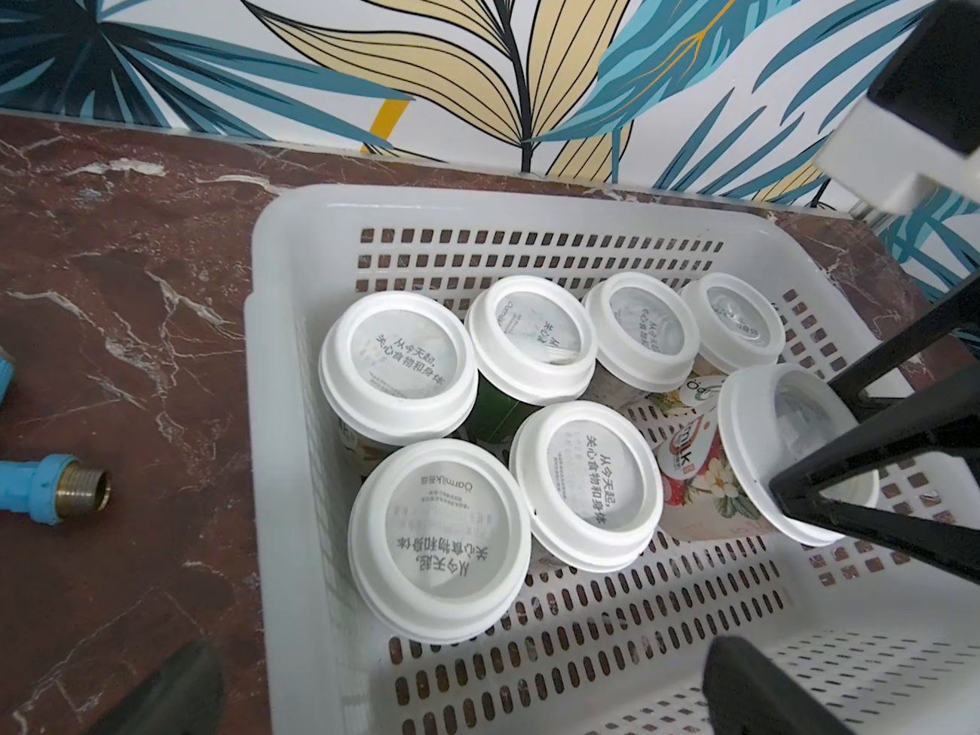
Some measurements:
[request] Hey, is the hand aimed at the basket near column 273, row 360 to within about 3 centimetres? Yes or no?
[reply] No
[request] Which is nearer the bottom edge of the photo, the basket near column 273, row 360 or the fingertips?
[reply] The fingertips are nearer the bottom of the photo than the basket near column 273, row 360.
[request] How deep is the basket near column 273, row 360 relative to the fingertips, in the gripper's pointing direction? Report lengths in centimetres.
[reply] That'd be 10.2 centimetres.
